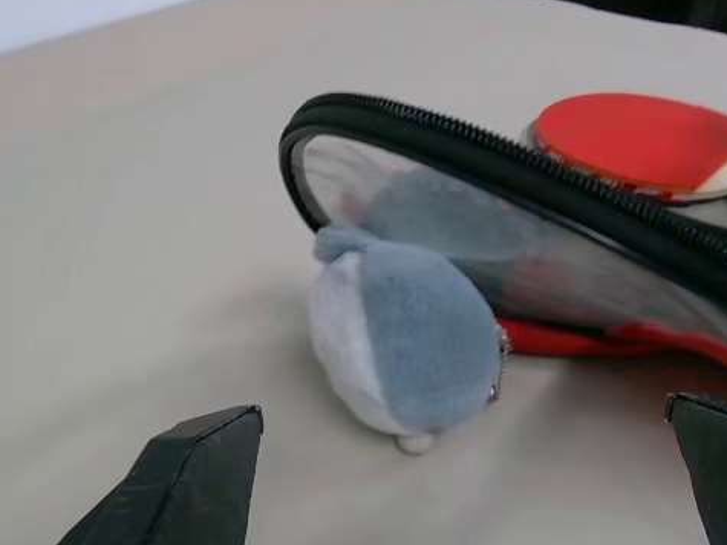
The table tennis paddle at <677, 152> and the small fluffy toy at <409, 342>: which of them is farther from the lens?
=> table tennis paddle
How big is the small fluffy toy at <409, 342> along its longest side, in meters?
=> 0.086
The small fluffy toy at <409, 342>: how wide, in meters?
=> 0.057
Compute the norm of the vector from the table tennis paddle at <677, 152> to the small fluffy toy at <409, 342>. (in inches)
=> 12.6
